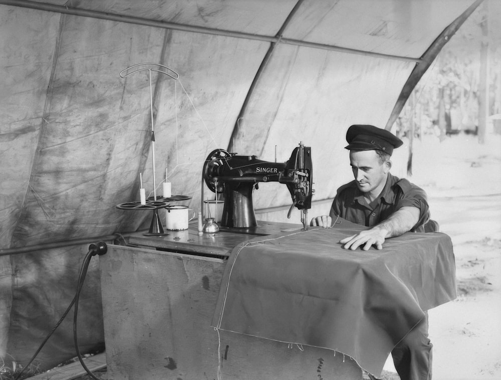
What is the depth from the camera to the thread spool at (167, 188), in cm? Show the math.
Edge pixels: (166, 180), (167, 198)
Physical size across the view ≈ 8.2 cm
Size in pixels = √((167 - 166)² + (198 - 180)²) = 18 px
Focal length ≈ 550 px
Distance = focal length × physical size / size in pixels = 550 × 8.2 / 18 = 250.6 cm
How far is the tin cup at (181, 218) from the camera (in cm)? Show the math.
Edge pixels: (165, 217), (194, 217)
Physical size across the view ≈ 13.6 cm
Size in pixels = 194 - 165 = 29 px
Distance = focal length × physical size / size in pixels = 550 × 13.6 / 29 = 257.9 cm
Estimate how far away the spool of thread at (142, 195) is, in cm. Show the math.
Edge pixels: (142, 188), (143, 204)
Physical size across the view ≈ 7.5 cm
Size in pixels = √((143 - 142)² + (204 - 188)²) = 16 px
Distance = focal length × physical size / size in pixels = 550 × 7.5 / 16 = 257.8 cm
